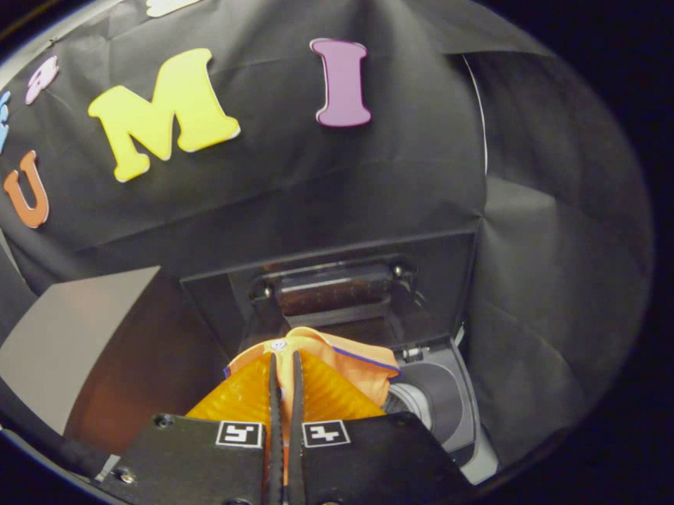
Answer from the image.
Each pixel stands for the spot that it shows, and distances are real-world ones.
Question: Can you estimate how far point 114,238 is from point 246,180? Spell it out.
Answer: Forty-seven centimetres.

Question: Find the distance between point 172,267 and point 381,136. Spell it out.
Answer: Seventy-four centimetres.

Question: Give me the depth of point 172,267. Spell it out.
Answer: Sixty-four centimetres.

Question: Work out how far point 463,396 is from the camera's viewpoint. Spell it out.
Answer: Twenty-seven centimetres.

